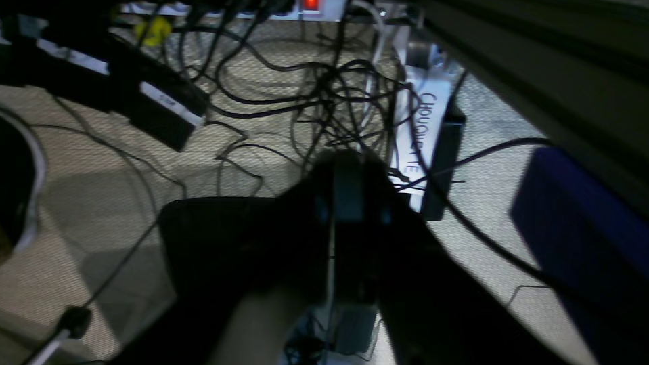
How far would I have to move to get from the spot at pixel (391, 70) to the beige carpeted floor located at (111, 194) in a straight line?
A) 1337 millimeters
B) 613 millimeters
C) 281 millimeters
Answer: B)
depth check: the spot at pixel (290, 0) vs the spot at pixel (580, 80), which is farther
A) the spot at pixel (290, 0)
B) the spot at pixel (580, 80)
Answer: A)
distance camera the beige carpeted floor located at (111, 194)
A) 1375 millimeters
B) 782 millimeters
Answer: B)
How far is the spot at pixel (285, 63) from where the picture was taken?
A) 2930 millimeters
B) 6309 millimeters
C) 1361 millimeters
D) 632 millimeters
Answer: D)
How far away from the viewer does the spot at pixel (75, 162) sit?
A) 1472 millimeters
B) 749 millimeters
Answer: B)
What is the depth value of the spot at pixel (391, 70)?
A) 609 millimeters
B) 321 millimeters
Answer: A)
